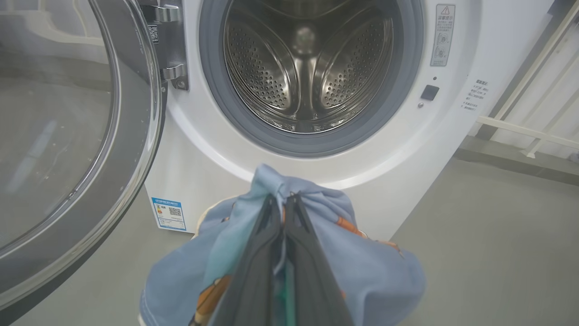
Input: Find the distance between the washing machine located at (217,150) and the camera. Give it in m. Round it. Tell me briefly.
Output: About 0.42 m from the camera.
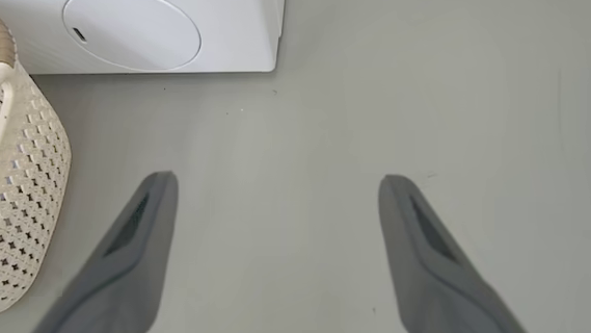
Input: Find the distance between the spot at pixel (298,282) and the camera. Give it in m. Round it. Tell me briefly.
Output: About 0.38 m from the camera.
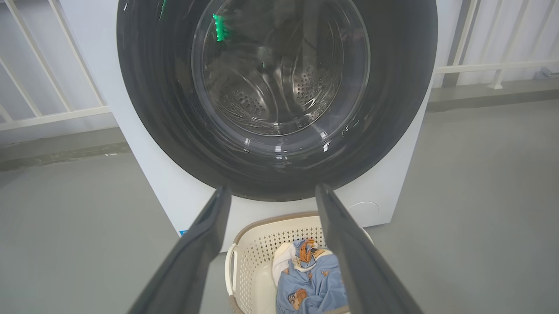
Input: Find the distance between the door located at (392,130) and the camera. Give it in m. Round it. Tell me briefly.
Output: About 0.39 m from the camera.
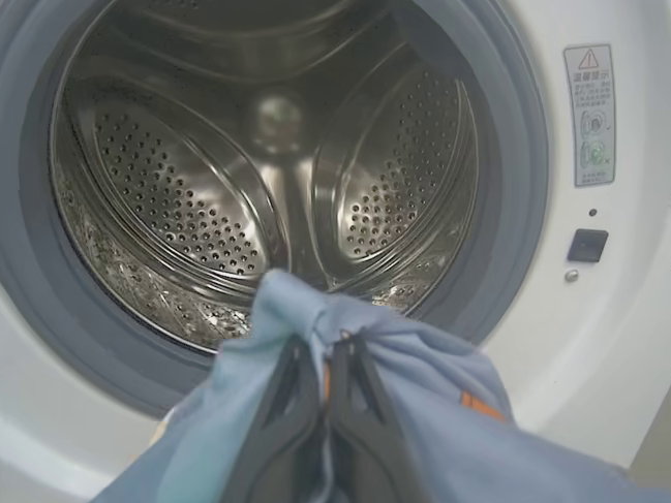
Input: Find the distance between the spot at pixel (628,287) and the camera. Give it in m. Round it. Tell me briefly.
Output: About 0.32 m from the camera.
